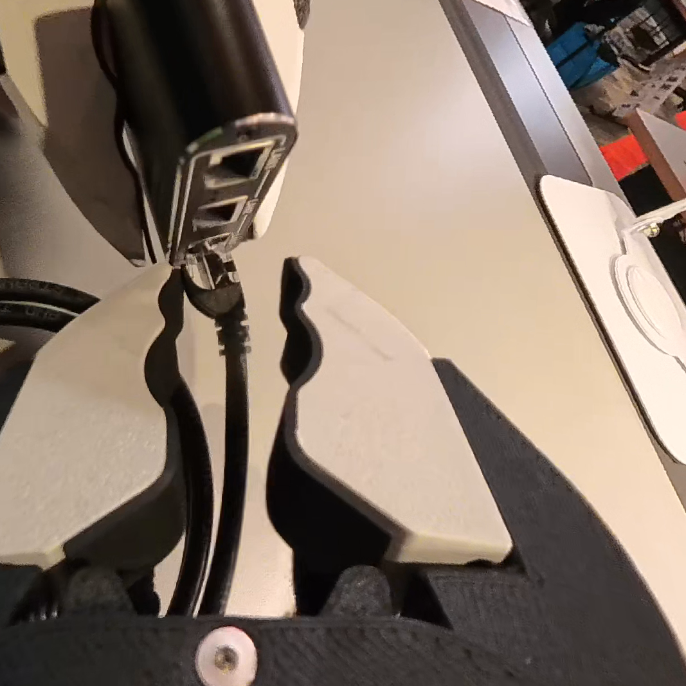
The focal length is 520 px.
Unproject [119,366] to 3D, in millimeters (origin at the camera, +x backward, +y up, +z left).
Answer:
(-86, -4, 40)

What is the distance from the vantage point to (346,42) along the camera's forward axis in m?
0.334

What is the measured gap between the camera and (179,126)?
0.257 ft

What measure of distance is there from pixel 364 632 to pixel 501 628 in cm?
1.6

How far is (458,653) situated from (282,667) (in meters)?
0.017

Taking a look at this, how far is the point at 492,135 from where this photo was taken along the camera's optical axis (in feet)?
1.387

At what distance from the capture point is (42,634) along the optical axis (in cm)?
4.9

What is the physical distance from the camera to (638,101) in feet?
12.613

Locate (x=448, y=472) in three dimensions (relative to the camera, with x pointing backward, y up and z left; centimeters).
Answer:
(-7.9, -1.8, -1.3)

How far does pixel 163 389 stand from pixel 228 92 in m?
0.056

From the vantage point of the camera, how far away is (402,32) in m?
0.393

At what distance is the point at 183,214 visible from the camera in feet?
0.324

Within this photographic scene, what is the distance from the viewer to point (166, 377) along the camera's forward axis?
0.321 ft

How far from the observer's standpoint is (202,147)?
0.079 metres

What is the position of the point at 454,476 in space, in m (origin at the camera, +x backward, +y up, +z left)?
(-0.079, -0.018, -0.014)
